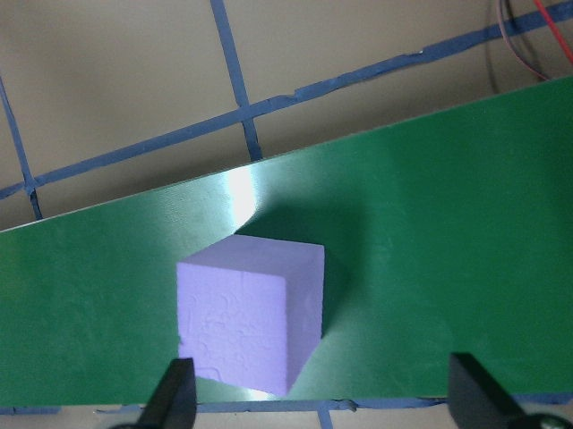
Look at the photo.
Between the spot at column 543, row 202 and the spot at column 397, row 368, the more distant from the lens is the spot at column 397, row 368.
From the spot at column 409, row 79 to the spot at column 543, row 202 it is 4.6 inches.
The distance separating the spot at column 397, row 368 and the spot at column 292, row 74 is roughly 8.1 inches.
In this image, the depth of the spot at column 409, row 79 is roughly 10.6 inches.
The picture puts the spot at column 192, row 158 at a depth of 13.2 inches.
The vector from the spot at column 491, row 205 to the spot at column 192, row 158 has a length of 8.9 inches.
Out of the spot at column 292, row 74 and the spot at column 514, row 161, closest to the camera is the spot at column 514, row 161.
